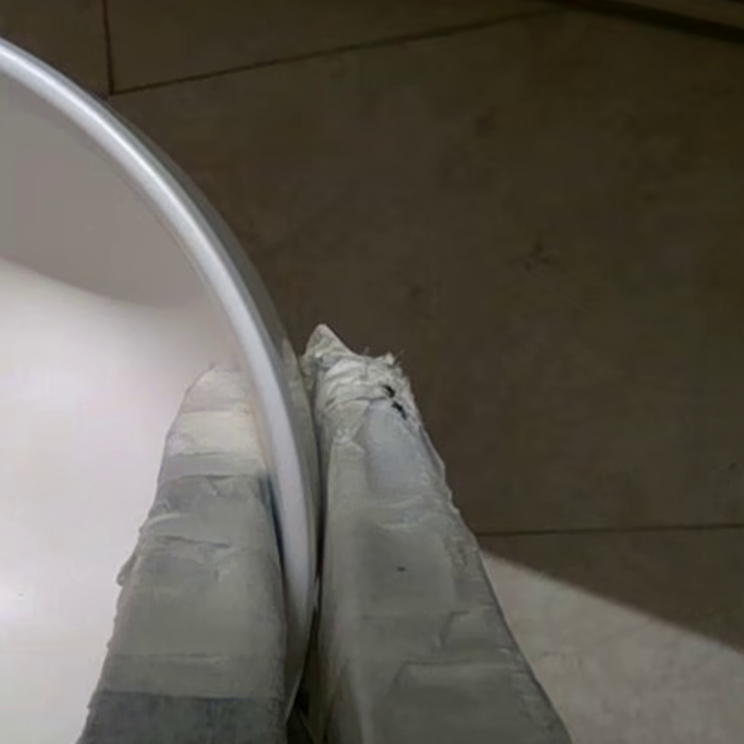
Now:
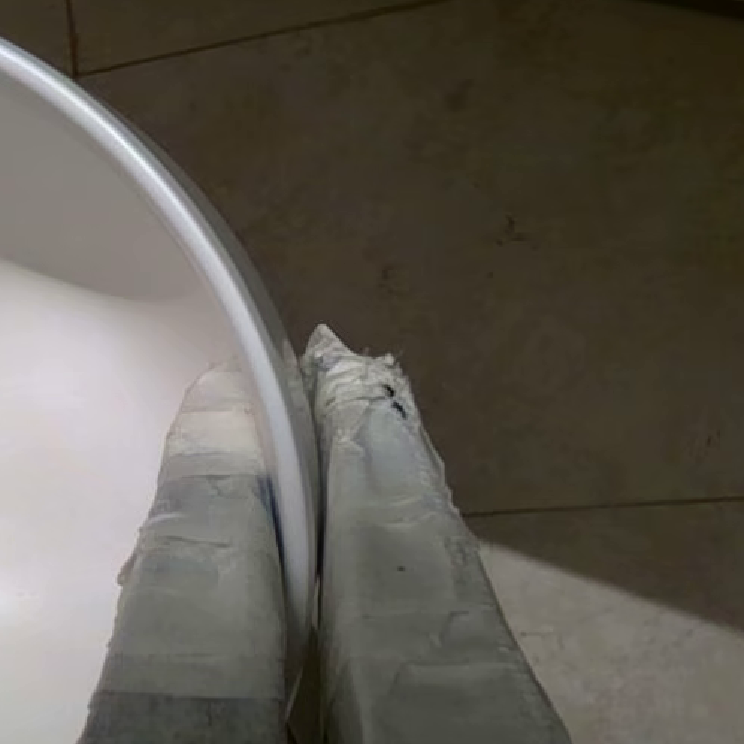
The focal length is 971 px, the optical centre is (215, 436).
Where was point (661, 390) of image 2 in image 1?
[684, 415]
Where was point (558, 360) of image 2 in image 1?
[582, 383]
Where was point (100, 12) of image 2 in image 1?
[137, 32]
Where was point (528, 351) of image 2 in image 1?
[552, 374]
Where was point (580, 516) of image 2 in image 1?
[602, 538]
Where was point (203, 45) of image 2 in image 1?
[237, 66]
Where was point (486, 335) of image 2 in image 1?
[511, 357]
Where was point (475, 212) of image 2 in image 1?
[503, 236]
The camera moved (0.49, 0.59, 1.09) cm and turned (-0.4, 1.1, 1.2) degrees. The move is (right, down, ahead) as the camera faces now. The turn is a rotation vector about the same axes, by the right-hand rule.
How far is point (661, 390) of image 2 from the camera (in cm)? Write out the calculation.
Match in image 1: (684, 415)
Lens distortion: small
Without the rotation = (684, 415) rotated by (0.4, -1.1, -1.2) degrees = (661, 399)
Shift in y = 399 - 390 = 9 px, too small to triangulate
Estimated depth: about 60.5 cm
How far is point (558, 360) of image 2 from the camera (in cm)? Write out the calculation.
Match in image 1: (582, 383)
Lens distortion: small
Without the rotation = (582, 383) rotated by (0.4, -1.1, -1.2) degrees = (560, 369)
Shift in y = 369 - 360 = 9 px, too small to triangulate
Estimated depth: about 62.2 cm
